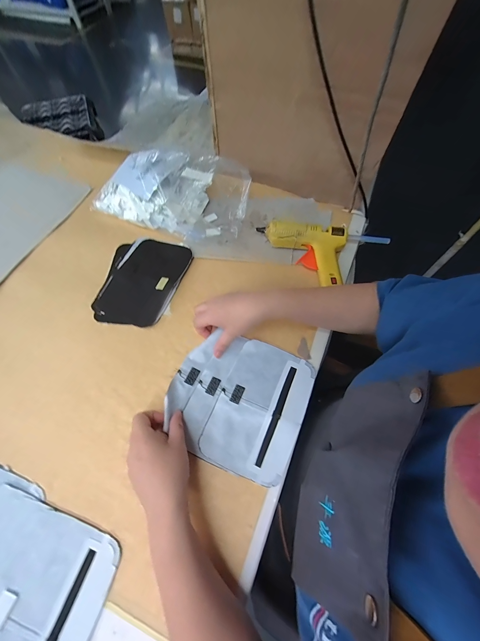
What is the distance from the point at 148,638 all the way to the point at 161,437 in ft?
0.696

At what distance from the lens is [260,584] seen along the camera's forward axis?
380 mm

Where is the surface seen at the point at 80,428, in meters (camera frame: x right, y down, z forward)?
(-0.245, 0.167, 0.387)

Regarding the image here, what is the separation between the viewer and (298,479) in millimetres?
387

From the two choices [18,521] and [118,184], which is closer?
[18,521]

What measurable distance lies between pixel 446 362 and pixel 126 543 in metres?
0.428

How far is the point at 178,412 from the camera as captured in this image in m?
0.376

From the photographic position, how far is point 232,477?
35.2 centimetres

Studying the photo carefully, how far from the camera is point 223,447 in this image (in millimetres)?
368

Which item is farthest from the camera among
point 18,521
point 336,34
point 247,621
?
point 336,34

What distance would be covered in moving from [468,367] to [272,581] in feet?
1.379

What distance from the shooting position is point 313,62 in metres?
0.433

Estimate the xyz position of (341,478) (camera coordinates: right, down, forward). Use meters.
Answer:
(0.091, 0.141, 0.225)

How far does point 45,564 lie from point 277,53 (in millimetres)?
856

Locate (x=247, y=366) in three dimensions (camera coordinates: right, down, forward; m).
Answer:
(0.013, 0.078, 0.426)

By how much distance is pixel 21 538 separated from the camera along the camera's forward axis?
32.3 cm

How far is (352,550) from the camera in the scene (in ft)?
0.661

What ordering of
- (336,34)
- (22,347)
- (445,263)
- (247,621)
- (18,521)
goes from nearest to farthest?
(247,621), (18,521), (22,347), (336,34), (445,263)

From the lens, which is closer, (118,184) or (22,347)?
(22,347)

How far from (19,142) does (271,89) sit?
2.374 feet

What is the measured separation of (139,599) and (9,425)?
30.7cm

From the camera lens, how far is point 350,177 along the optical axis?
2.043ft
